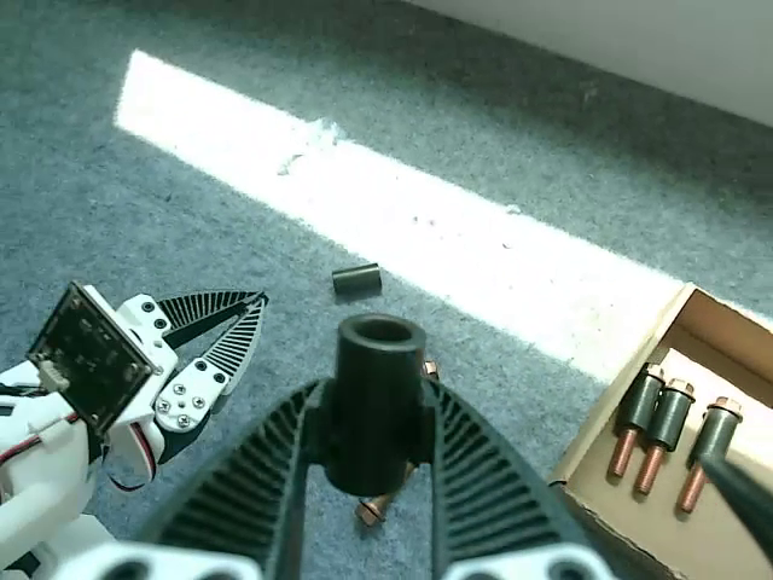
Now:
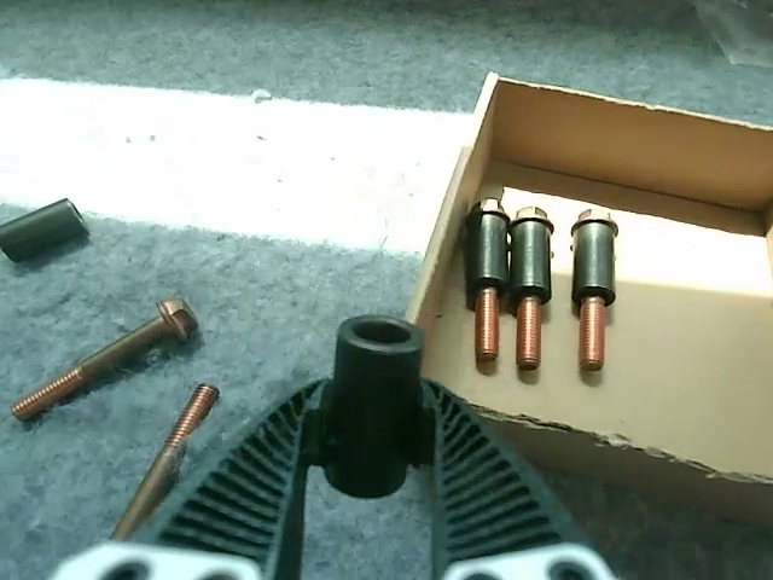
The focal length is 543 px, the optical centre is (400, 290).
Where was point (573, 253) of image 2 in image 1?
[703, 420]
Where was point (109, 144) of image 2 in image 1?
[403, 219]
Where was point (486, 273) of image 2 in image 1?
[634, 420]
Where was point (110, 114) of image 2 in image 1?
[407, 193]
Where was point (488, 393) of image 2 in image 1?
[608, 497]
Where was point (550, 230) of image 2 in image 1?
[691, 401]
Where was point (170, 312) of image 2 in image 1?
[428, 371]
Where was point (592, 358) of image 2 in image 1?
[686, 505]
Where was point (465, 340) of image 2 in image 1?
[604, 454]
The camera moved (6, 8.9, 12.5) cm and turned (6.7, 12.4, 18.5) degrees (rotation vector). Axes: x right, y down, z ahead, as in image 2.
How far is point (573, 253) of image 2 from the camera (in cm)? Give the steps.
Same point in image 1: (703, 420)
Lens distortion: small
Without the rotation = (703, 420) rotated by (-6.7, -12.4, -18.5) degrees = (603, 393)
Disparity in y = 393 - 253 = 140 px
Pixels from centre = 393 - 290 = 103 px
Depth = (focal length · move down - pixels from centre · move ahead) / disparity = (543 · 8.9 - 103 · 12.5) / 140 = (4832.7 - 1287.5) / 140 = 3545.2 / 140 = 25.3 cm
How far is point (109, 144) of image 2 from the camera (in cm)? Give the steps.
Same point in image 1: (403, 219)
Lens distortion: small
Without the rotation = (403, 219) rotated by (-6.7, -12.4, -18.5) degrees = (273, 303)
Disparity in x = 273 - 109 = 164 px
Pixels from centre = 273 - 400 = -127 px
Depth = (focal length · move right - pixels from centre · move ahead) / disparity = (543 · 6 - (-127) · 12.5) / 164 = (3258 - (-1587.5)) / 164 = 4845.5 / 164 = 29.5 cm
